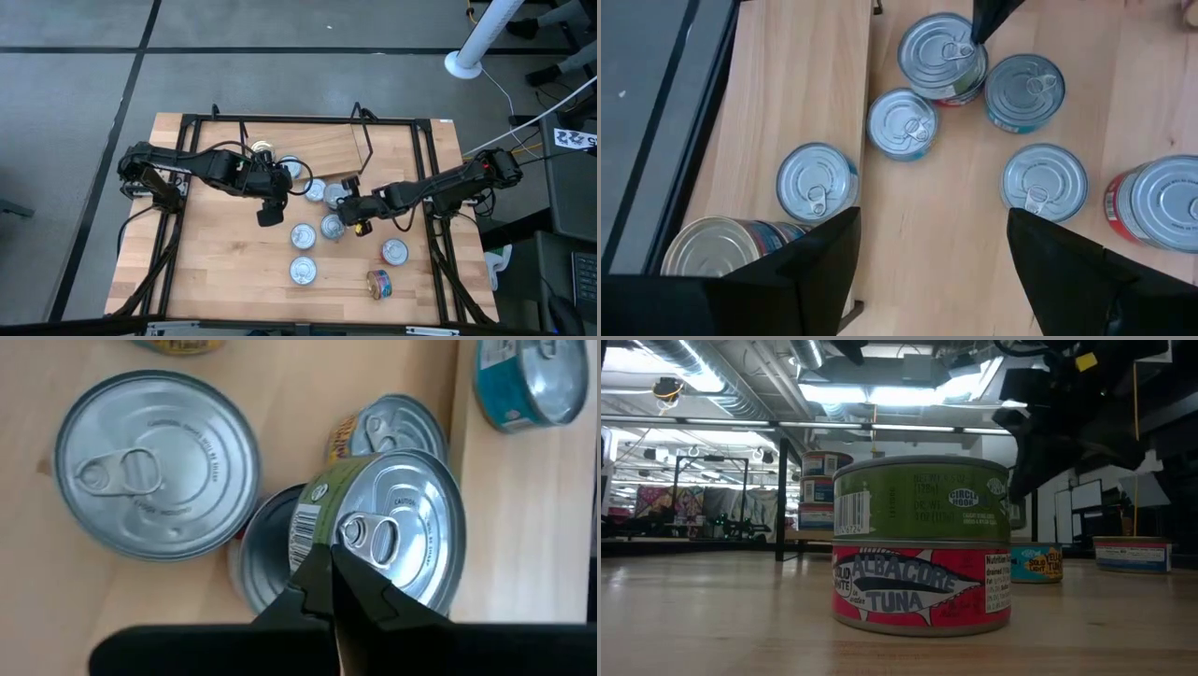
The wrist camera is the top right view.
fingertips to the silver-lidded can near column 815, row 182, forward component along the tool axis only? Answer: About 20 cm, forward only.
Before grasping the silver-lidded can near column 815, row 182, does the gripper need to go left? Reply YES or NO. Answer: YES
